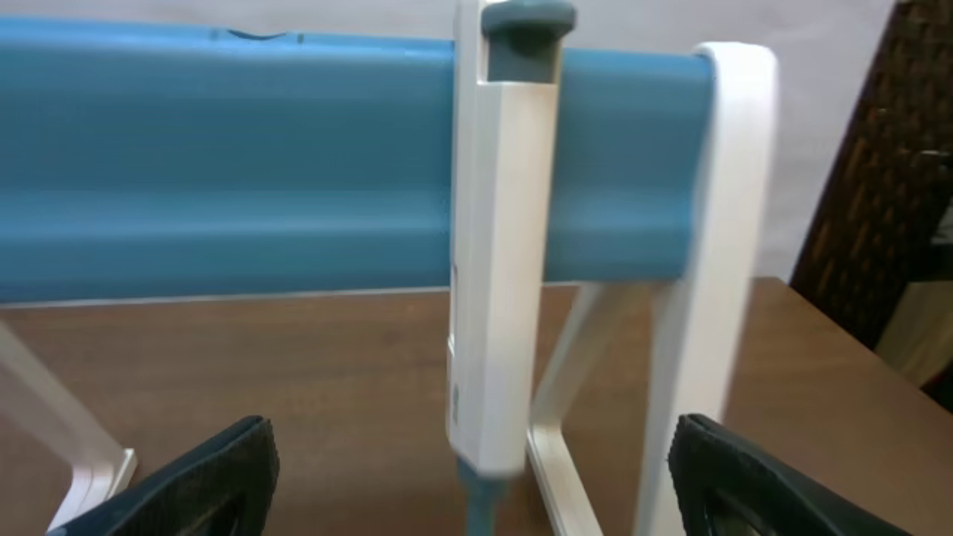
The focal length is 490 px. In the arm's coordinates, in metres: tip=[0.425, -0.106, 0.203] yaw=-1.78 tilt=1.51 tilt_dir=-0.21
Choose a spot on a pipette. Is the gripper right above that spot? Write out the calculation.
Pipette: pixel (492, 268)
Going straight down, the gripper lands: below the picture
Offset right in the picture ≈ 0.003 m
Offset up in the picture ≈ 0.053 m
Picture right, in the arm's axes = (cos(yaw), sin(yaw)) = (cos(-1.78), sin(-1.78)) = (-0.208, -0.978)
Picture up, in the arm's axes = (-sin(yaw), cos(yaw)) = (0.978, -0.208)
Move = offset right * picture right + offset up * picture up = 0.003 * (-0.208, -0.978) + 0.053 * (0.978, -0.208) = (0.051, -0.014) m
Target = tip + move = (0.425, -0.106) + (0.051, -0.014) = (0.476, -0.120) m
Length of the move = sqrt(0.051^2 + (-0.014)^2) = 0.053 m
Lined up (within 0.02 m)? 0.053 >= 0.02, so no
